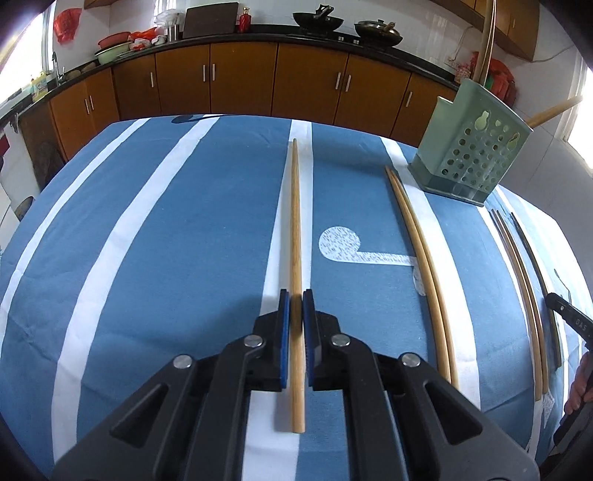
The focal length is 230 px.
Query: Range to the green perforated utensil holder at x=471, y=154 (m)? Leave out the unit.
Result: 0.181
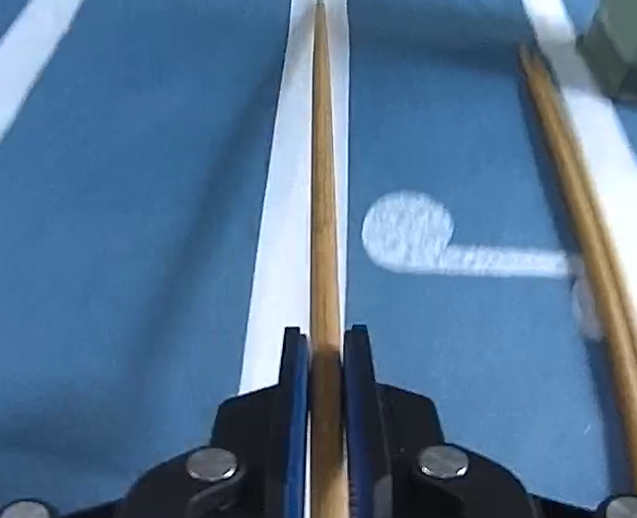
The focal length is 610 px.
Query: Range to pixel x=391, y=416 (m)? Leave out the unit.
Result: 0.096
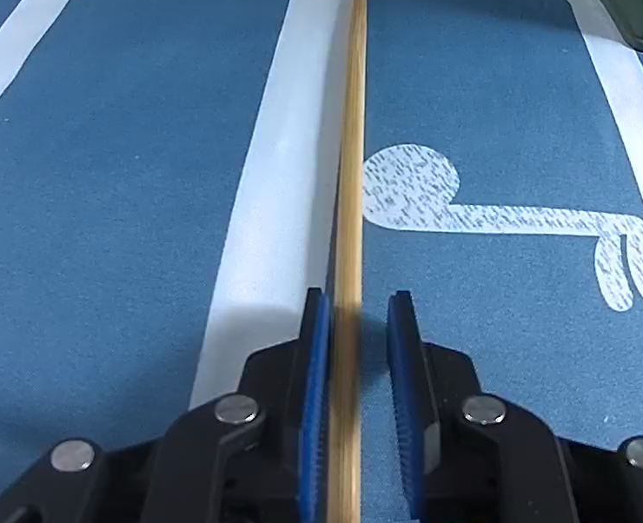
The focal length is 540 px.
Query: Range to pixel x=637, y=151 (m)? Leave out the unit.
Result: 0.165
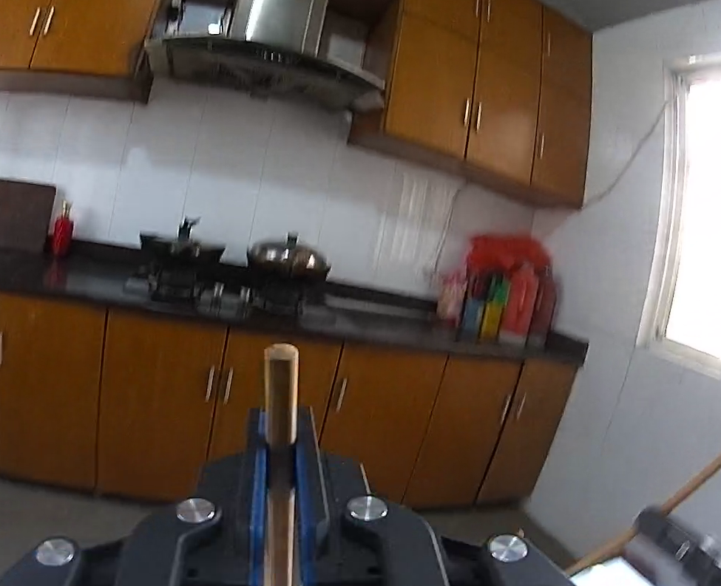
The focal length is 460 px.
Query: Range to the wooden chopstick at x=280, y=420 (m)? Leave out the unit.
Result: 0.100
